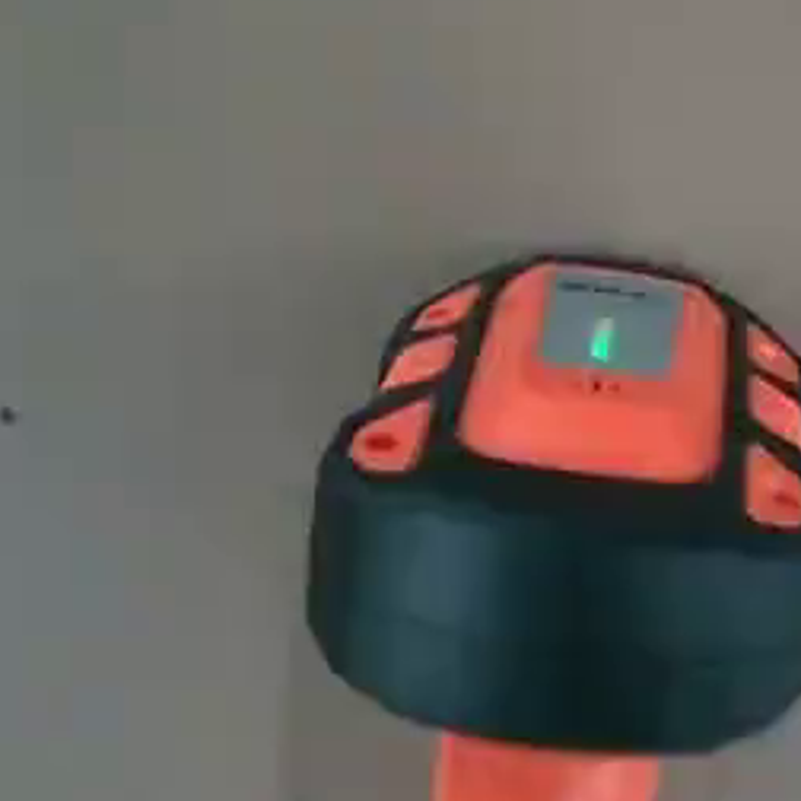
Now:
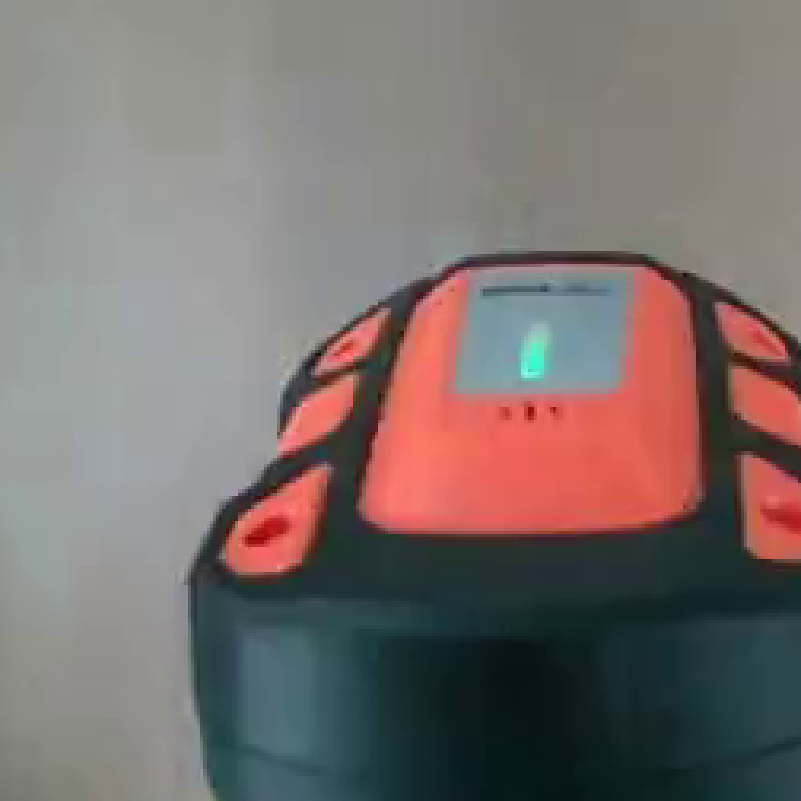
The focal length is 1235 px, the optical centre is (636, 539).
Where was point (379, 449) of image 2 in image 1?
moved
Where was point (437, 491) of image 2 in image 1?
moved
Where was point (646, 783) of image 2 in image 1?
moved
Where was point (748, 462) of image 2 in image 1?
moved
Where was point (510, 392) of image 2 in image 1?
moved
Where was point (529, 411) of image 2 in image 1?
moved
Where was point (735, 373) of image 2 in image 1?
moved
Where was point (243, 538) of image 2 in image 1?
moved
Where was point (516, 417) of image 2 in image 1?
moved
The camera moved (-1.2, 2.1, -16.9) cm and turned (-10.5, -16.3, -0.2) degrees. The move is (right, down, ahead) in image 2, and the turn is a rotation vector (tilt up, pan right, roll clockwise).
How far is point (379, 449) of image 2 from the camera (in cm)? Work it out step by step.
Same point in image 1: it moved, so can't triangulate
Estimated depth ≈ 12.9 cm
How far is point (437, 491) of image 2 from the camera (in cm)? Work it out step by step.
Same point in image 1: it moved, so can't triangulate
Estimated depth ≈ 12.1 cm
